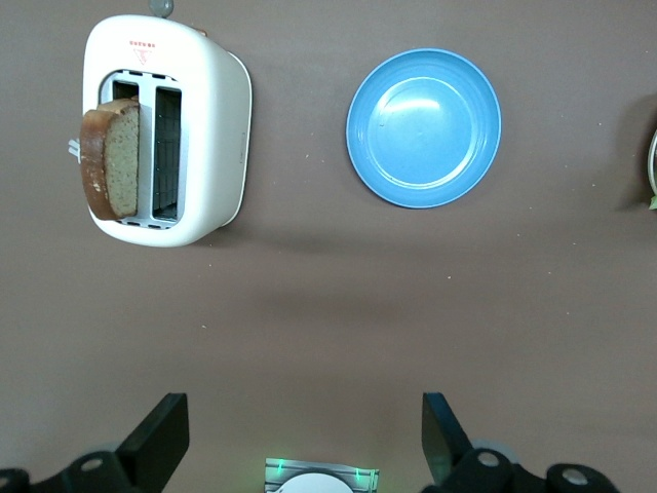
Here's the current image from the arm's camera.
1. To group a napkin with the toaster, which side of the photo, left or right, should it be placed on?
left
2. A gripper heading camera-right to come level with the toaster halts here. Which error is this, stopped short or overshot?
overshot
